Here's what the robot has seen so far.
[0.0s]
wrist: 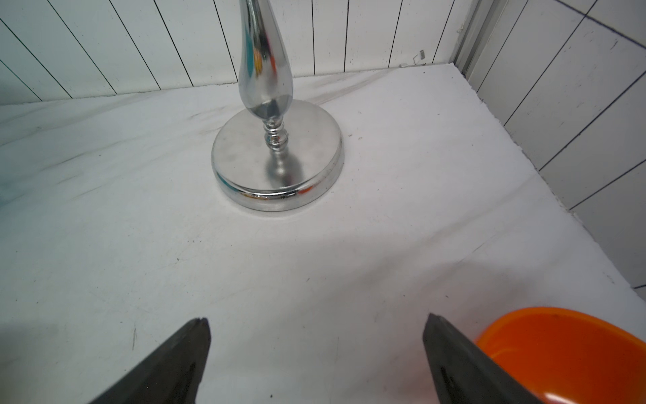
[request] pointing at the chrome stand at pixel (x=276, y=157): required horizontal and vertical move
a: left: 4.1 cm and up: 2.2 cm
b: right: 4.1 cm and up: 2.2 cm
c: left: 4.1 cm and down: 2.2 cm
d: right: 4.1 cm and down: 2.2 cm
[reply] a
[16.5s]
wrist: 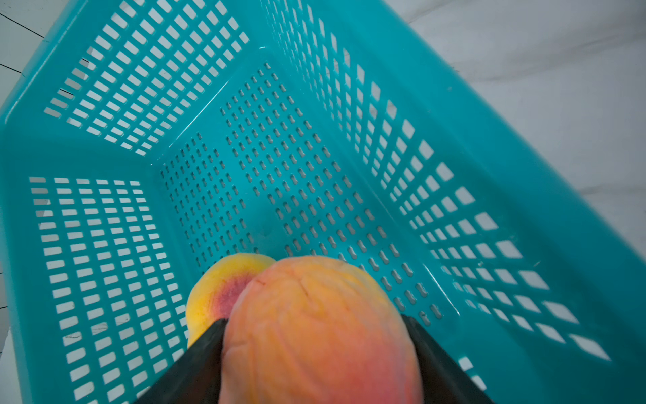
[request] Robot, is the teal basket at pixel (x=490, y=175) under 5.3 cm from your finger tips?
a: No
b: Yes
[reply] a
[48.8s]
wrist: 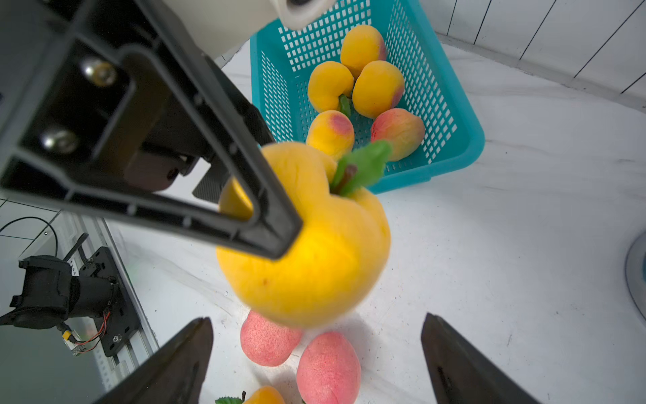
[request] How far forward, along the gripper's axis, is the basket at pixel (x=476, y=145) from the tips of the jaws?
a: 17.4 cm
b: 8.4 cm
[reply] a
